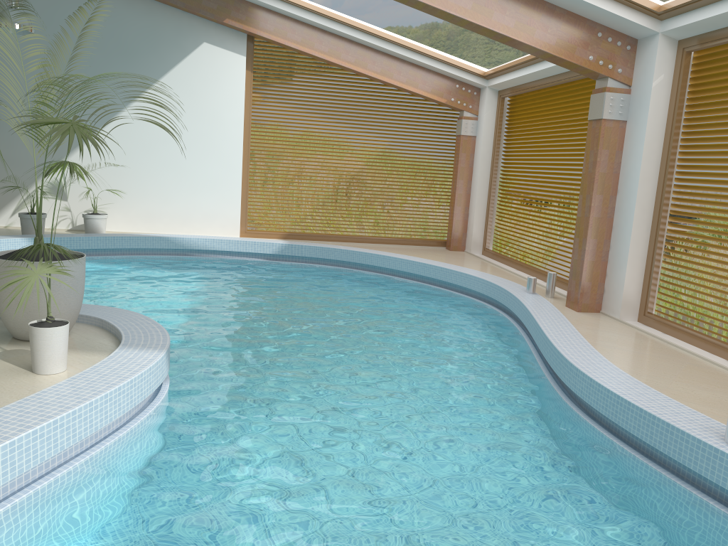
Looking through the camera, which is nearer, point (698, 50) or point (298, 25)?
point (698, 50)

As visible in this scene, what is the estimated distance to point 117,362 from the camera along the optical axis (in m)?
4.27

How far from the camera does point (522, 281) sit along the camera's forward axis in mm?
9241

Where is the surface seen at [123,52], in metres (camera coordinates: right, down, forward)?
(-4.16, -3.82, 10.90)

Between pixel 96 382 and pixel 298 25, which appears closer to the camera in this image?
pixel 96 382

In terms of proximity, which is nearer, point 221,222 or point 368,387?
point 368,387

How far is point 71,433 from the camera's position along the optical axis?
11.4 feet

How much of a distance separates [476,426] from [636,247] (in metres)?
3.53

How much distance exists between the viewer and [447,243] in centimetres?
1236

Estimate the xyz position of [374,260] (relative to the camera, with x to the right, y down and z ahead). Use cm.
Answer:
(17, -21, 1051)

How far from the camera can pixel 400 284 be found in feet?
31.8

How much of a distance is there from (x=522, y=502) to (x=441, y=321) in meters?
4.09

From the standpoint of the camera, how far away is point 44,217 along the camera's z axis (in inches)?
404

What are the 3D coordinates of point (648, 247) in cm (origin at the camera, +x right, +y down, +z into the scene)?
(311, -28, 689)

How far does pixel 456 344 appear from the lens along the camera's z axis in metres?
6.55

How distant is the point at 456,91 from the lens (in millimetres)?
11633

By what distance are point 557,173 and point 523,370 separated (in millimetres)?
4683

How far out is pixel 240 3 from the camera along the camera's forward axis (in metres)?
10.8

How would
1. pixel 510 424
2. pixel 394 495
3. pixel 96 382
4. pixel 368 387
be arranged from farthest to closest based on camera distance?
pixel 368 387 → pixel 510 424 → pixel 96 382 → pixel 394 495

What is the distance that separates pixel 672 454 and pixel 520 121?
8282mm

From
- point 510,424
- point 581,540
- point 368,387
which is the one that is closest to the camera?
point 581,540

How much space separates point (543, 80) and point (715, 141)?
373 centimetres

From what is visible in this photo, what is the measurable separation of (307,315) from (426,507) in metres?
4.20
